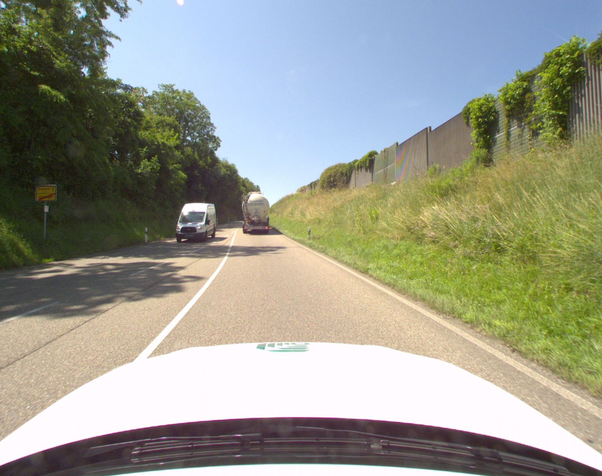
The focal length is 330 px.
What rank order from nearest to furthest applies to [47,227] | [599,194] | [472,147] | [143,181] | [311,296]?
[311,296] < [599,194] < [47,227] < [472,147] < [143,181]

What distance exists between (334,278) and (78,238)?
14281 millimetres

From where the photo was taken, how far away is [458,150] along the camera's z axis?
1896 cm

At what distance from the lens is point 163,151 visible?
98.1 feet

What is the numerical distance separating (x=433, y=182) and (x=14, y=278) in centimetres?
1561

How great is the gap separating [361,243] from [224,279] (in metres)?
8.73

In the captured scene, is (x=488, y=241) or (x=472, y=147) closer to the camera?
(x=488, y=241)

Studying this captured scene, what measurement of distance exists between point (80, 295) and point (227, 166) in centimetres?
6629

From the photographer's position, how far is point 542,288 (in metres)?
5.84

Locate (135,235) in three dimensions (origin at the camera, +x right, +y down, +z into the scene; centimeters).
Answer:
(-1129, -18, 2155)

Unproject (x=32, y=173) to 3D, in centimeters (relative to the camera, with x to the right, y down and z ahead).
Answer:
(-1325, -313, 1510)

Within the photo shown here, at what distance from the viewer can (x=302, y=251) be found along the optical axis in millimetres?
14834

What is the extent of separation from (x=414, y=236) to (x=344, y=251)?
2.62 meters

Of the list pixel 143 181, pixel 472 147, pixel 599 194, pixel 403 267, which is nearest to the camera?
pixel 599 194

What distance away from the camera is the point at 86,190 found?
64.5 feet

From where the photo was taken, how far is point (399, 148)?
26.2m

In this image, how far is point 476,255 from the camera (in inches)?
326

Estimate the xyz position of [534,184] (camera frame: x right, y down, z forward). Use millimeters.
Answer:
(5981, -1380, 8830)

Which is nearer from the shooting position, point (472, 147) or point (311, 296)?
point (311, 296)

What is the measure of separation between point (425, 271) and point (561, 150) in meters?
4.70

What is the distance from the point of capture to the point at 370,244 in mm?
14632

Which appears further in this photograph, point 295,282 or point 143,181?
point 143,181

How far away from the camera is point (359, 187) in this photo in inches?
1240
